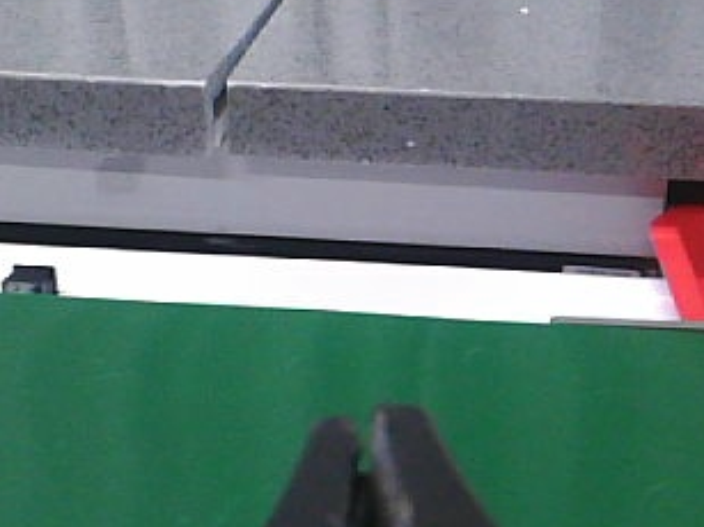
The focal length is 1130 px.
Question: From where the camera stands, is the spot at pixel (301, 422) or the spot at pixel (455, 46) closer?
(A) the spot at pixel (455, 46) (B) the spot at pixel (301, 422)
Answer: B

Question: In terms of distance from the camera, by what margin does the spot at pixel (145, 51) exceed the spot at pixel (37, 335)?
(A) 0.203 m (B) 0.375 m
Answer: A

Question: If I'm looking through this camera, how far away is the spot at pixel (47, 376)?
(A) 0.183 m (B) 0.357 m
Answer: B

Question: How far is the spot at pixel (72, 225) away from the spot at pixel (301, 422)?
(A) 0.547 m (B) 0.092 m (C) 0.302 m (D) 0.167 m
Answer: C

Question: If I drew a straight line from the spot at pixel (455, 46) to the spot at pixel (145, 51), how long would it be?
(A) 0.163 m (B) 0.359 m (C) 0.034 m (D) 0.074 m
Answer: A

